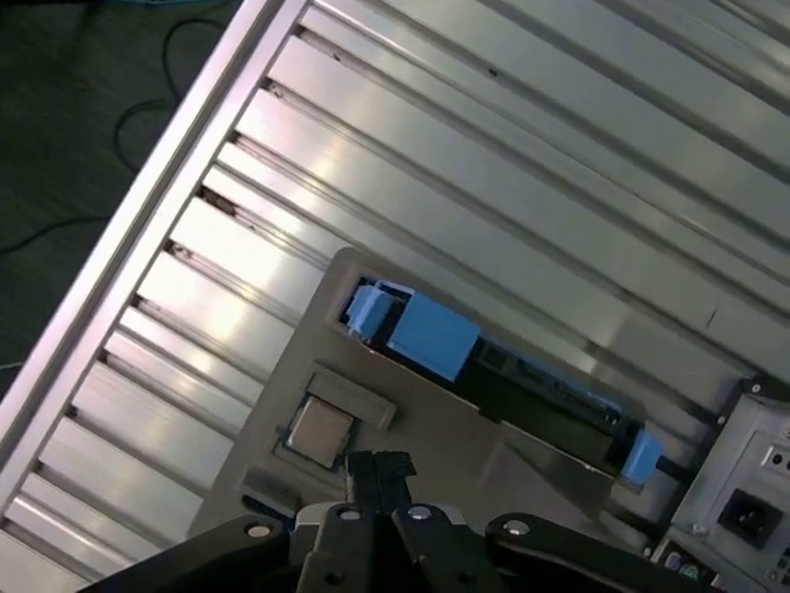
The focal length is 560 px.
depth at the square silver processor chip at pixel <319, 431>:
32.7 centimeters
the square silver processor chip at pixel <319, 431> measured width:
3.4 centimeters
